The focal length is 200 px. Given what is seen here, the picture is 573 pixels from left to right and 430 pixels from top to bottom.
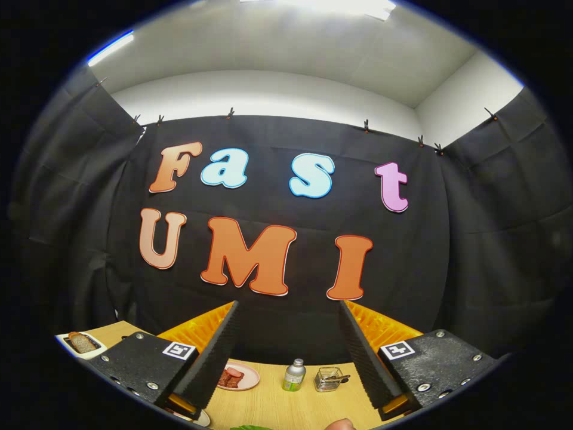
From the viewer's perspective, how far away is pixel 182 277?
29.07 inches

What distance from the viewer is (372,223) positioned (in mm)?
793

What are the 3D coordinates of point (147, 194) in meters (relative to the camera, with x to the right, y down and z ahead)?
(-0.770, -0.139, 0.885)

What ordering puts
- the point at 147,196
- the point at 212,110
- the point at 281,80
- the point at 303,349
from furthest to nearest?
the point at 281,80 > the point at 212,110 > the point at 147,196 > the point at 303,349

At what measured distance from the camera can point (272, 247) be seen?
2.478 feet

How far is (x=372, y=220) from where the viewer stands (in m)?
0.797

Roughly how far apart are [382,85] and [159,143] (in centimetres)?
283.2

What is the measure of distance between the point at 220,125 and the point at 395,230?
114.8 centimetres

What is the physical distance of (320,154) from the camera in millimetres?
915

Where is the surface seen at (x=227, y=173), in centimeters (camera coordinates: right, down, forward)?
(-28.1, -22.6, 88.0)

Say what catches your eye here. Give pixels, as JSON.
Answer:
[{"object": "little wire basket", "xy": [329, 379]}, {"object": "white toaster", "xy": [65, 341]}, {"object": "white plate", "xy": [202, 420]}, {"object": "wooden table", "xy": [276, 406]}, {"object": "small metal bottle", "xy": [294, 375]}, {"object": "pink plate", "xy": [249, 382]}]

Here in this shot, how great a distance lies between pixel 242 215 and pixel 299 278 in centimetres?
37.0

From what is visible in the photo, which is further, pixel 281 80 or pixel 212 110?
pixel 281 80

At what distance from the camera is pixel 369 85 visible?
2.011 m

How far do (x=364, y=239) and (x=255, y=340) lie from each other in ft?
2.194

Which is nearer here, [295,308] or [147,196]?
[295,308]

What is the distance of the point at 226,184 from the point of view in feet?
2.820

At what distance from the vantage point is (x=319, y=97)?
74.64 inches
